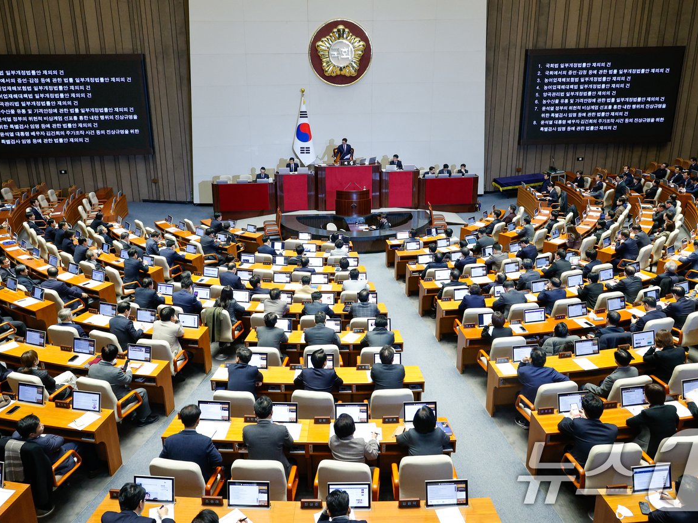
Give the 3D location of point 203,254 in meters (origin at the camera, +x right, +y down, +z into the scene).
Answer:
(-3.21, -0.15, 12.33)

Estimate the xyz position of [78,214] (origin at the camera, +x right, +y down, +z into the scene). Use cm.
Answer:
(-805, -140, 1660)

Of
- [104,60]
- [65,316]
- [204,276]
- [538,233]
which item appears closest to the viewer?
[65,316]

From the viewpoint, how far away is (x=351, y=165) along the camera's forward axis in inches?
677

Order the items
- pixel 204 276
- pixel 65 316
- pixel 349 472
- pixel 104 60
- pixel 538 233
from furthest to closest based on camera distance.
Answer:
pixel 104 60 → pixel 538 233 → pixel 204 276 → pixel 65 316 → pixel 349 472

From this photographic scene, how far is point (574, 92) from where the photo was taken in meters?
19.3

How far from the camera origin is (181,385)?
7955 millimetres

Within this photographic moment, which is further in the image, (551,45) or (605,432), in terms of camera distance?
(551,45)

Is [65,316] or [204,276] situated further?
[204,276]

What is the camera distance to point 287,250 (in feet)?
42.6

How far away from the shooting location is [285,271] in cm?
1111

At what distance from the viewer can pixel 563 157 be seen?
20875 mm

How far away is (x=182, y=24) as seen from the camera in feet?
59.7

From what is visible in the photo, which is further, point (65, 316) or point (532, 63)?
point (532, 63)

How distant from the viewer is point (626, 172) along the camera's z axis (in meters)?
17.9

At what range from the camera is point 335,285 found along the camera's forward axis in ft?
33.6

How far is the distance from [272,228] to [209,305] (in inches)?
268

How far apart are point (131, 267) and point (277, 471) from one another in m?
7.01

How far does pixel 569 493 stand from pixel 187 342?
528 centimetres

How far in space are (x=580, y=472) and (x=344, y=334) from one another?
3619mm

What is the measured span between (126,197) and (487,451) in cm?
1662

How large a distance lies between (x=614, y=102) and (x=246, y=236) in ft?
45.1

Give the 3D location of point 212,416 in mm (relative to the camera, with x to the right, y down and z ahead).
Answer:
(-1410, 1597, 5781)
